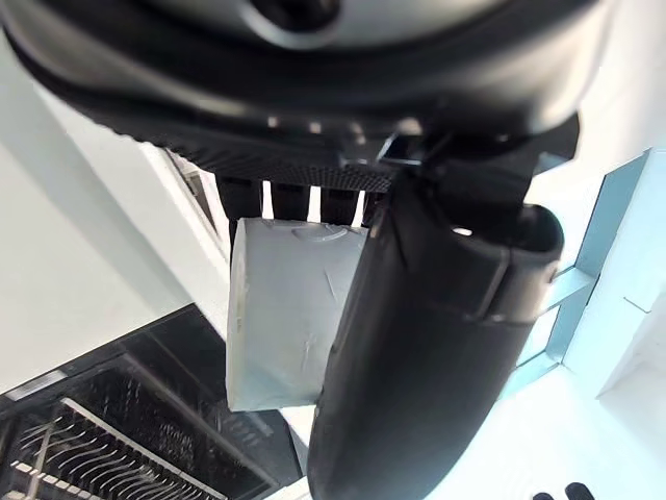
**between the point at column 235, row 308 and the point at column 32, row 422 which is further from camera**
the point at column 32, row 422

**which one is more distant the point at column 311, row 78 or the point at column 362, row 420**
the point at column 362, row 420

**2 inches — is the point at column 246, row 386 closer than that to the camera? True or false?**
false

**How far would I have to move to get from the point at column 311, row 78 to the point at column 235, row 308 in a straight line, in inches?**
approximately 2.8 inches

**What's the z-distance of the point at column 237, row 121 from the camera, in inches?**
approximately 1.9 inches

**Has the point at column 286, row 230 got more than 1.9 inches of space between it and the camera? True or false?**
true

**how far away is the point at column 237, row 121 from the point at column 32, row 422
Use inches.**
approximately 22.1 inches

